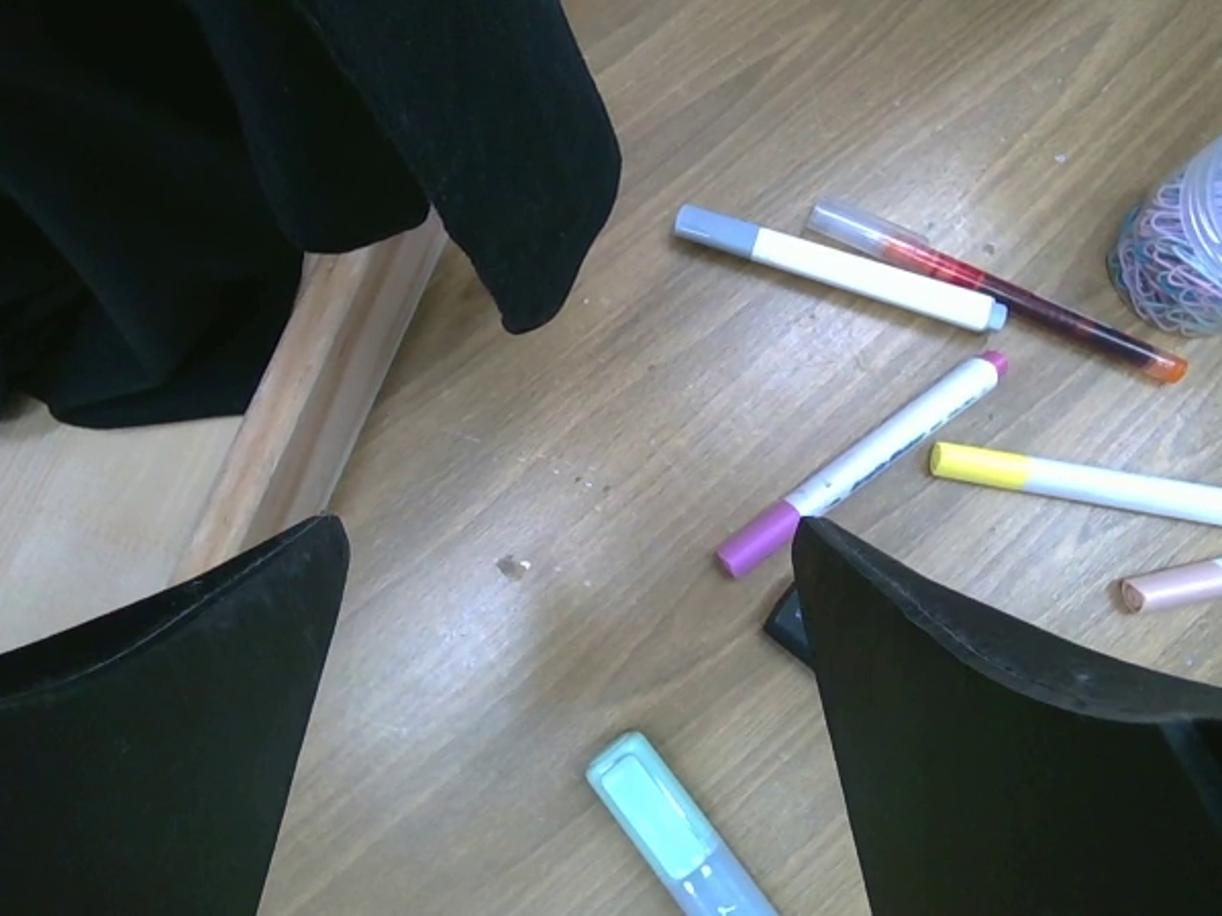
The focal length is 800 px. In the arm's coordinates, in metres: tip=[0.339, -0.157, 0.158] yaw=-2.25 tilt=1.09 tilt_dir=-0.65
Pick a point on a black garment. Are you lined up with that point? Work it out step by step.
Black garment: pixel (180, 111)
Where the gripper would land if lowered straight down: (608, 571)
Offset right in the picture ≈ -0.090 m
Offset up in the picture ≈ 0.099 m
Picture right, in the arm's axes = (cos(yaw), sin(yaw)) = (cos(-2.25), sin(-2.25)) = (-0.628, -0.778)
Picture up, in the arm's axes = (-sin(yaw), cos(yaw)) = (0.778, -0.628)
Move = offset right * picture right + offset up * picture up = -0.090 * (-0.628, -0.778) + 0.099 * (0.778, -0.628) = (0.134, 0.008) m
New position = tip + move = (0.339, -0.157) + (0.134, 0.008) = (0.473, -0.149) m
Distance to move = sqrt(0.134^2 + 0.008^2) = 0.134 m
Lined up (within 0.02 m)? 0.134 >= 0.02, so no
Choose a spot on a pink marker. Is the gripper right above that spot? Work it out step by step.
Pink marker: pixel (978, 374)
Where the gripper would land if lowered straight down: (608, 571)
Offset right in the picture ≈ 0.131 m
Offset up in the picture ≈ 0.067 m
Picture right, in the arm's axes = (cos(yaw), sin(yaw)) = (cos(-2.25), sin(-2.25)) = (-0.628, -0.778)
Picture up, in the arm's axes = (-sin(yaw), cos(yaw)) = (0.778, -0.628)
Move = offset right * picture right + offset up * picture up = 0.131 * (-0.628, -0.778) + 0.067 * (0.778, -0.628) = (-0.030, -0.144) m
New position = tip + move = (0.339, -0.157) + (-0.030, -0.144) = (0.309, -0.301) m
Distance to move = sqrt((-0.030)^2 + (-0.144)^2) = 0.147 m
Lined up (within 0.02 m)? 0.147 >= 0.02, so no
